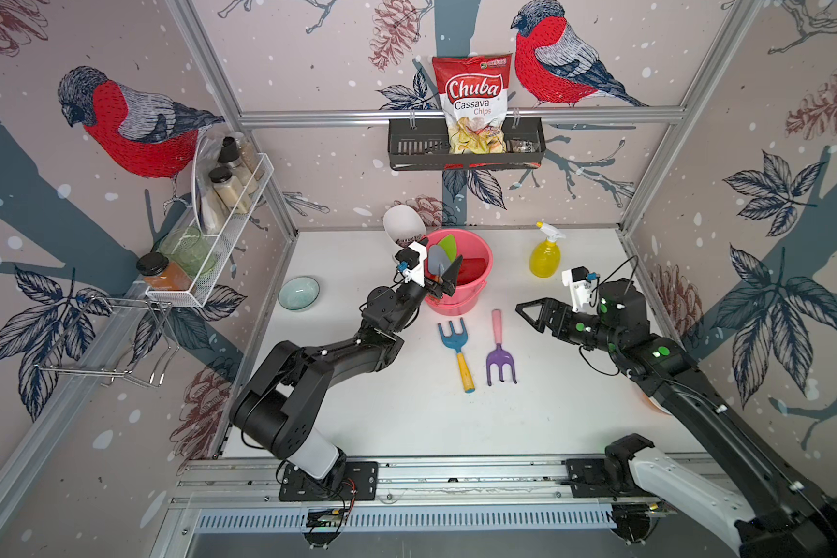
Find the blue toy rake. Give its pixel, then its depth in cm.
(457, 342), 93.6 cm
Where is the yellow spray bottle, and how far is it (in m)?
(544, 258), 1.113 m
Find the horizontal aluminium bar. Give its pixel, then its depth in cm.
(387, 119), 92.8 cm
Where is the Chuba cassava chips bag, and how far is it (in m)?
(474, 91), 0.817 m
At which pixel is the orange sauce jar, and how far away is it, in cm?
(171, 277), 62.3 cm
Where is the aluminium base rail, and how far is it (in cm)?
(200, 483), 76.2 cm
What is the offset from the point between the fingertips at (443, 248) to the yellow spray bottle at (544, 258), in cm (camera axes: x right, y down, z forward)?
32.2, 2.4, 33.5
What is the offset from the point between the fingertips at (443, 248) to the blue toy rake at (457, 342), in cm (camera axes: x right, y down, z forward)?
3.8, 24.6, 15.8
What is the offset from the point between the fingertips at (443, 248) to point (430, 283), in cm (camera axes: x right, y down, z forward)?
-2.7, 7.4, -6.1
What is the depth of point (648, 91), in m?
0.923
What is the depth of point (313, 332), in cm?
98.0
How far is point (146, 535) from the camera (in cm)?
69.1
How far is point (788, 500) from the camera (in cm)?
39.4
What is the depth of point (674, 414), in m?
0.501
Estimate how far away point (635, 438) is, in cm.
68.0
